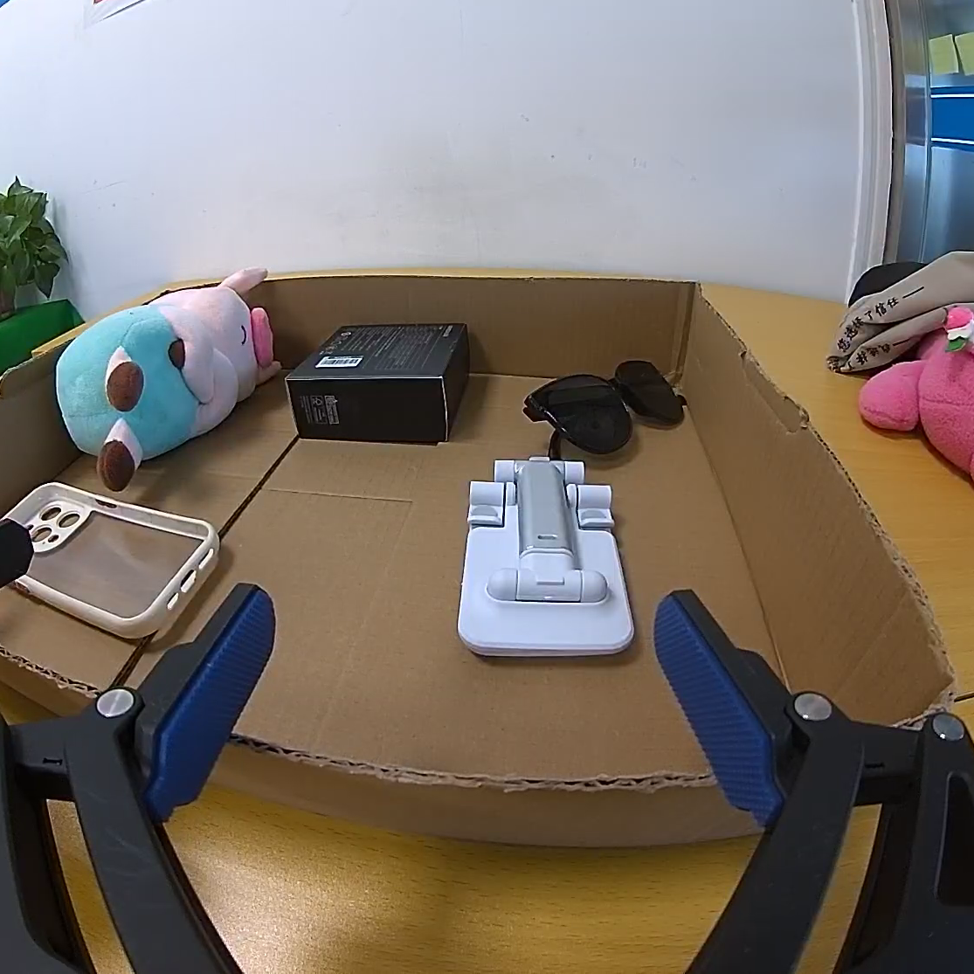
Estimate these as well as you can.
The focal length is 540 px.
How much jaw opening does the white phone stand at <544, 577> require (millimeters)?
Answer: approx. 62mm
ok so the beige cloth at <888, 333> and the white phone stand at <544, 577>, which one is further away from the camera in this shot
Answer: the beige cloth
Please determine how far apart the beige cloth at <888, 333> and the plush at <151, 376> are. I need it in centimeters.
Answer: approx. 61.2cm
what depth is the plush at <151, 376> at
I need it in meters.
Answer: approx. 0.269m
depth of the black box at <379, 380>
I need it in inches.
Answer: approx. 11.9in
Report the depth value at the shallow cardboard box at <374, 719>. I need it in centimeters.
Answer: approx. 16.1cm
